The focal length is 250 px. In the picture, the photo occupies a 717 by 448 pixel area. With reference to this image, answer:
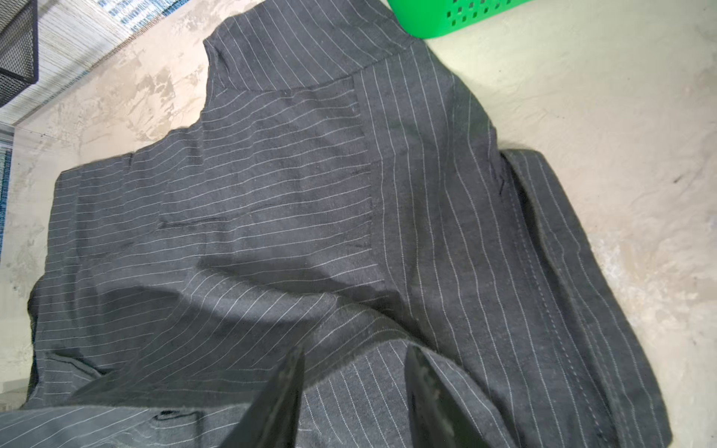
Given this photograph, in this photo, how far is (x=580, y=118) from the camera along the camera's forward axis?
172 millimetres

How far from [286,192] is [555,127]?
0.225 m

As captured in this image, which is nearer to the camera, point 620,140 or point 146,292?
point 620,140

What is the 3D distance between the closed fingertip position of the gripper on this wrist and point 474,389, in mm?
106

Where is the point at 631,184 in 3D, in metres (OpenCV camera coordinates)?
(0.174, -0.021, 0.158)

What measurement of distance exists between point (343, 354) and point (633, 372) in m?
0.164

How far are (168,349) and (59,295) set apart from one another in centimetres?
29.3

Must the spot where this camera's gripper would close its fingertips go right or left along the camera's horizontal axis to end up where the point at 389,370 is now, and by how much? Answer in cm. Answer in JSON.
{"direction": "right", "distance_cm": 2.5}

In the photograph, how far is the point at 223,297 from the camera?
0.233 m

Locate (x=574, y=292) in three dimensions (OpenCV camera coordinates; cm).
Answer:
(13.3, 4.0, 15.2)

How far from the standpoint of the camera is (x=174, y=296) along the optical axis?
26.8 cm

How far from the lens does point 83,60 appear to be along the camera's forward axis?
435 millimetres

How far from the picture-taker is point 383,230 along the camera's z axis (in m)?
0.211

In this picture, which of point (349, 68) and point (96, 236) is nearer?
point (349, 68)

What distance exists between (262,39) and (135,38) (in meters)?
0.262

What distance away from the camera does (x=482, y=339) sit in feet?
0.547

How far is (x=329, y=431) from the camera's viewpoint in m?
0.182

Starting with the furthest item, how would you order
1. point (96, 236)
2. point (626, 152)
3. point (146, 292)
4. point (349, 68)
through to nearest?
1. point (96, 236)
2. point (146, 292)
3. point (349, 68)
4. point (626, 152)

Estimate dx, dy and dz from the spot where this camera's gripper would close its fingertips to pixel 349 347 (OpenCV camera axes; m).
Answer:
(-0.002, 0.031, 0.080)

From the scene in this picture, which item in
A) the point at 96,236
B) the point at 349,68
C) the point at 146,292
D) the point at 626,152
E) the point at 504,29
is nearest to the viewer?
the point at 626,152

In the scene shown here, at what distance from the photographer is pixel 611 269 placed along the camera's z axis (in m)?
0.157

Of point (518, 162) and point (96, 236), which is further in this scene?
point (96, 236)

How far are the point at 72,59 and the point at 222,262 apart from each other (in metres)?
0.492

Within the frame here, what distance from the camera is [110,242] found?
1.146 feet

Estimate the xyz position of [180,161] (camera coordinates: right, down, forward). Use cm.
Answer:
(-21.9, -7.0, 31.5)

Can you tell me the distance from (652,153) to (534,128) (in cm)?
6.5

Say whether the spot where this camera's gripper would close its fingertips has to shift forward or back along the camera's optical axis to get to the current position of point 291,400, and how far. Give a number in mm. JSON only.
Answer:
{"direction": "back", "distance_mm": 17}
